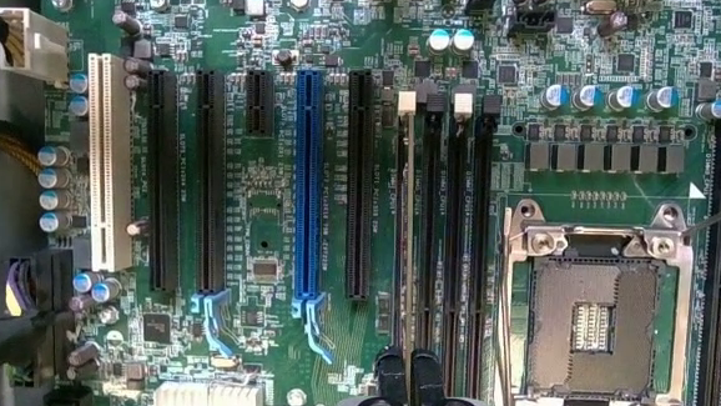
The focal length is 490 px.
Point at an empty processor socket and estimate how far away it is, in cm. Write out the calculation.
Position in the image: (595, 316)
Opposite edges: (588, 397), (596, 259)
Size in pixels = sqrt((596 - 588)^2 + (397 - 259)^2) = 138 px
Physical size ≈ 5.7 cm
Distance from the camera = focal length * physical size / size in pixels = 490 * 5.7 / 138 = 20.2 cm
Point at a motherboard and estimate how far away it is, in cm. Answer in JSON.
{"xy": [265, 229], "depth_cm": 20.5}
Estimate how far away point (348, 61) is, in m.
0.199
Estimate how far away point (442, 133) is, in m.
0.195
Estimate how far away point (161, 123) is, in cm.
19.7
